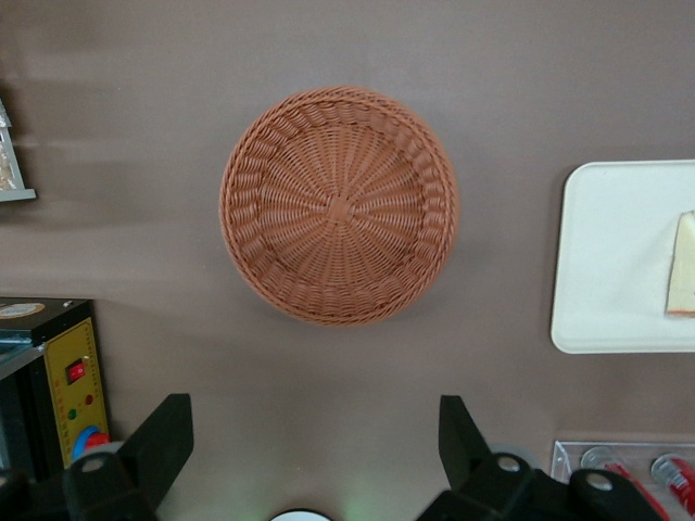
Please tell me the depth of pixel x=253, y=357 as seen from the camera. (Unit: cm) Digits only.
63.0
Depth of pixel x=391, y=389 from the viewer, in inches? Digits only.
24.9
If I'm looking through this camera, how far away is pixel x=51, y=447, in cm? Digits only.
54.3
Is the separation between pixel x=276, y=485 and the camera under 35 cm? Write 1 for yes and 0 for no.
0
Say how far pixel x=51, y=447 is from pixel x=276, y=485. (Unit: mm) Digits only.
326
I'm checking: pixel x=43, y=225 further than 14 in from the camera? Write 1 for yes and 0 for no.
1
